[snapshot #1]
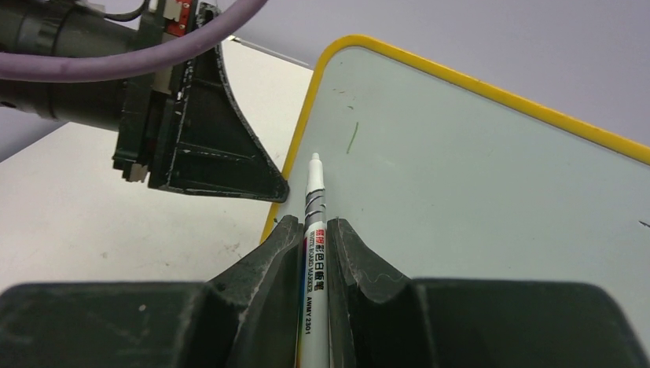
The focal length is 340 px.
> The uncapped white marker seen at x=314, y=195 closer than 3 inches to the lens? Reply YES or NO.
NO.
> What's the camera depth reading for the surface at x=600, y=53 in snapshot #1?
16.7 inches.
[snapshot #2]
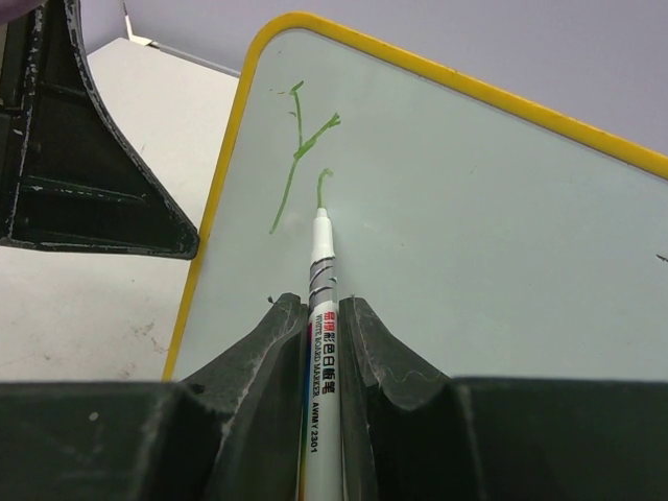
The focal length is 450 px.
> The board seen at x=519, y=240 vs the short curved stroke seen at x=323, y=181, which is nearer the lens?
The board.
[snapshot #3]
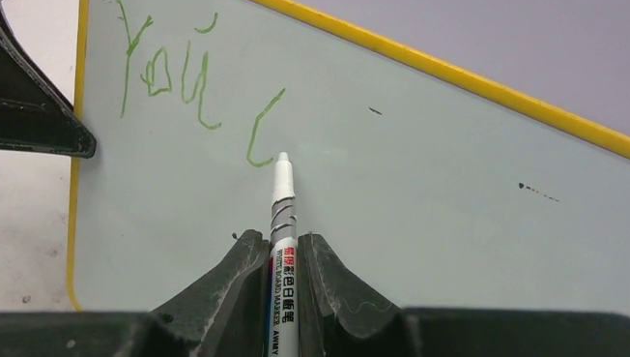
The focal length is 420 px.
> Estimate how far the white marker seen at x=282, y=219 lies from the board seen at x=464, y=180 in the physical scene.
3.1 inches.
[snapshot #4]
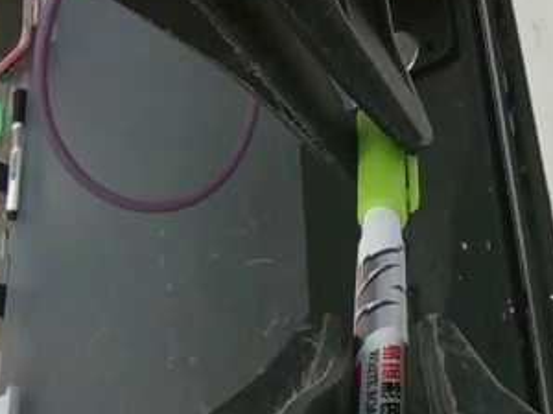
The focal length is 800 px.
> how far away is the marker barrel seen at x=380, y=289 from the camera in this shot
6.1 inches.
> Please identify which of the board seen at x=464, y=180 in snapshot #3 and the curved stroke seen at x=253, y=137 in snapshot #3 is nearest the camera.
The board.
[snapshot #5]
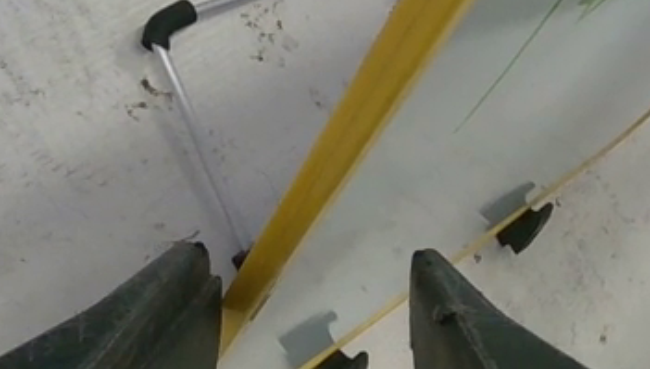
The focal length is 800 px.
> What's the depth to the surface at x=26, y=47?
11.3 inches.
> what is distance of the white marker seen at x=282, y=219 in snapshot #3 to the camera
5.8 inches.
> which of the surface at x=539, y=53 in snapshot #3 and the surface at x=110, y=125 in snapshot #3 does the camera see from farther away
The surface at x=539, y=53 in snapshot #3.
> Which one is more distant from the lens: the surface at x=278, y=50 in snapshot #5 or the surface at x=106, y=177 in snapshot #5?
The surface at x=278, y=50 in snapshot #5.
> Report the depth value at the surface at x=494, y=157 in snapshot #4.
16.0 inches.
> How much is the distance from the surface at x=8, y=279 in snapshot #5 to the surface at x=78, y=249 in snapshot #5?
1.0 inches.
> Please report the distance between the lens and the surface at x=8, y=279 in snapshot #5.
10.7 inches.
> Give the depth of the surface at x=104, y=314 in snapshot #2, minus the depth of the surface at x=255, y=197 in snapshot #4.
-6.8 inches.
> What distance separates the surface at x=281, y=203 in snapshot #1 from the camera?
9.2 inches.
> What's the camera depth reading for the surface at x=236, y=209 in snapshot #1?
16.8 inches.
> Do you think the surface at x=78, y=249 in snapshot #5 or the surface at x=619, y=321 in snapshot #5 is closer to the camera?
The surface at x=78, y=249 in snapshot #5.
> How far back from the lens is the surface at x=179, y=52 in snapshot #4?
26.2 inches.
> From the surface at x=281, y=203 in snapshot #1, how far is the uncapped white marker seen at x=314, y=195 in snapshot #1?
3.0 inches.
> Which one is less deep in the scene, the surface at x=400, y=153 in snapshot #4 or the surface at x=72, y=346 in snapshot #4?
The surface at x=400, y=153 in snapshot #4.
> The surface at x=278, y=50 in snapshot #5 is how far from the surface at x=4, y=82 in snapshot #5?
4.7 inches.
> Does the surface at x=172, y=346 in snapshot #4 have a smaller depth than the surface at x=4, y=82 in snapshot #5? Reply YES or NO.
NO.
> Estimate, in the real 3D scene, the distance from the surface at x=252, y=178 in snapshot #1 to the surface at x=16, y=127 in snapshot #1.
18.4 inches.
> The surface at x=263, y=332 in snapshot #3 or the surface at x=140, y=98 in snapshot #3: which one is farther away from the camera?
The surface at x=140, y=98 in snapshot #3.
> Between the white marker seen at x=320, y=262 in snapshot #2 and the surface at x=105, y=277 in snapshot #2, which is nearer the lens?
The white marker seen at x=320, y=262 in snapshot #2.
